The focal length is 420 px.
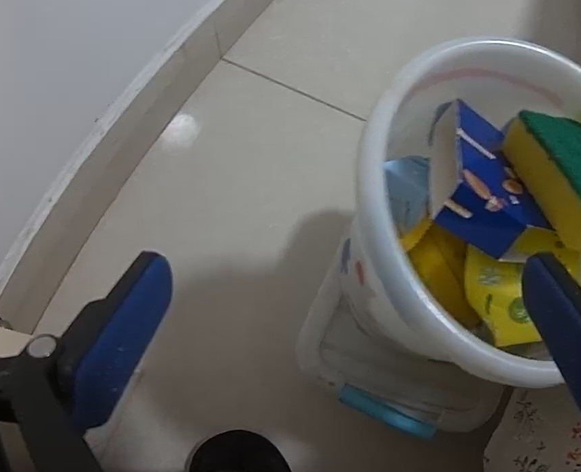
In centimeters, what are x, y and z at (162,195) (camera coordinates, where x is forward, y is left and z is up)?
(50.2, 15.8, 4.5)

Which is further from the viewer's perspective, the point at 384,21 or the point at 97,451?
the point at 384,21

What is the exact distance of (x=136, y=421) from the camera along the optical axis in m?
0.42

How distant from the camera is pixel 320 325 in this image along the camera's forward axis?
335 mm

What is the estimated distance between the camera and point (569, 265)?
18.4cm

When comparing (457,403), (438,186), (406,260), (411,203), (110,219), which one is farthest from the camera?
(110,219)

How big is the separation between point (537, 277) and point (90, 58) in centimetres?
41.2

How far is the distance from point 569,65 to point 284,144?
375 millimetres

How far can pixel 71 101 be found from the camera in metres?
0.36

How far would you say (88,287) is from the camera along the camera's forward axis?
46.7cm

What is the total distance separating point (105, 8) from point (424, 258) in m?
0.36

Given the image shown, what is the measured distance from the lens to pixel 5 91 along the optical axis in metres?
0.28

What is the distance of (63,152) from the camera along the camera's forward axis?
39.1cm

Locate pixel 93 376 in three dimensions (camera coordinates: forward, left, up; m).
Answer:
(0.075, 0.040, -0.030)

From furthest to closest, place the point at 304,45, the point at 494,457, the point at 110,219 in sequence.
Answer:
the point at 304,45
the point at 110,219
the point at 494,457

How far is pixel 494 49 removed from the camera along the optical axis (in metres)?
0.20

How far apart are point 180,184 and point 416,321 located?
40.8 cm

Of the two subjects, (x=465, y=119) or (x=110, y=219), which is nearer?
(x=465, y=119)

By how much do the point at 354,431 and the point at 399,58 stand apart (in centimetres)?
51.5

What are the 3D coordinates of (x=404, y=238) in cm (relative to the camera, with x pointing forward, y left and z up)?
(22.9, -6.3, -0.2)

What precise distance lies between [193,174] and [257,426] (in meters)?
0.31

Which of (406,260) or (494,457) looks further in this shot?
(494,457)

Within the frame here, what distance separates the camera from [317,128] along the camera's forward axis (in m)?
0.53
